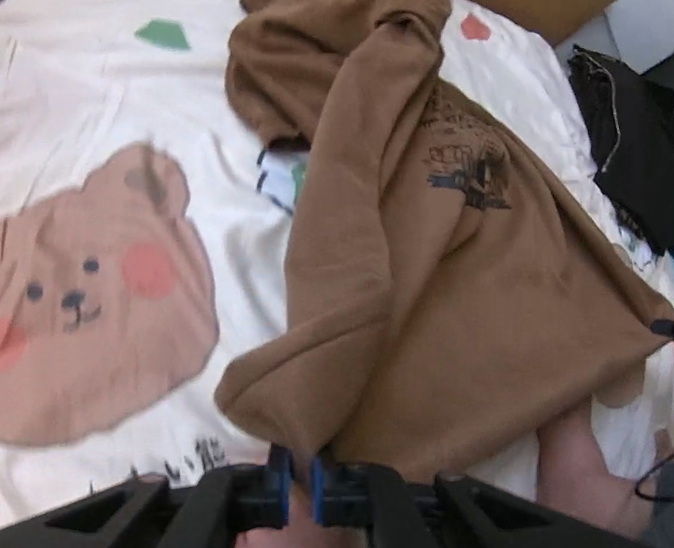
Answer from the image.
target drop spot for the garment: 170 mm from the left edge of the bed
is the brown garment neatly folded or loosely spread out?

loosely spread out

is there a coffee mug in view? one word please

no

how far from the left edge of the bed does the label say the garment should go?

the label says it should go 170 mm from the left edge of the bed.

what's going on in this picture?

a gripper is holding a brown garment with a dark print over a white bedspread with a cartoon bear on it, with a person's bare skin visible near the bottom and some black fabric off to the right.

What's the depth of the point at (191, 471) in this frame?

22.6 cm.

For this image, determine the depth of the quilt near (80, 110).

27.3 cm.

